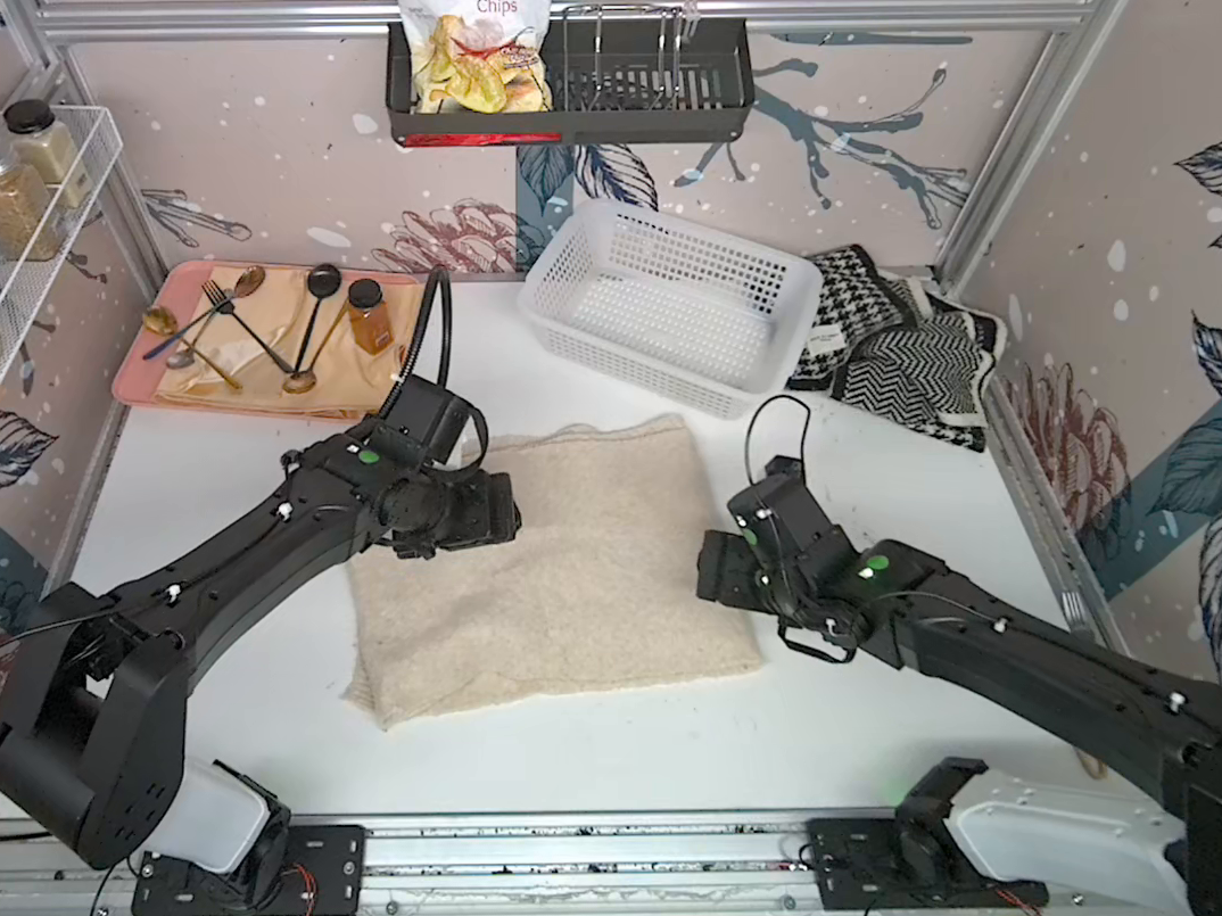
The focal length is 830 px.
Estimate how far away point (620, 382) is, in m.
1.083
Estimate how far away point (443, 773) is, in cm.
82.9
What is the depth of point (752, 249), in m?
1.134
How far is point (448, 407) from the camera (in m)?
0.699
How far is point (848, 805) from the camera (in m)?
0.783
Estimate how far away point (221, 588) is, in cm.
48.7
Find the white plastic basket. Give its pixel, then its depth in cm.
(668, 313), 118.9 cm
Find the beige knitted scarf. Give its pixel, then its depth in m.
(594, 585), 0.899 m
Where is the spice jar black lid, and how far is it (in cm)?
(47, 150), 81.9 cm
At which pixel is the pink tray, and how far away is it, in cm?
(249, 336), 115.5 cm
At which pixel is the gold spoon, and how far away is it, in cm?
(159, 320), 116.3 cm
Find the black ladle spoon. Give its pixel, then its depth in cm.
(324, 281), 121.1 cm
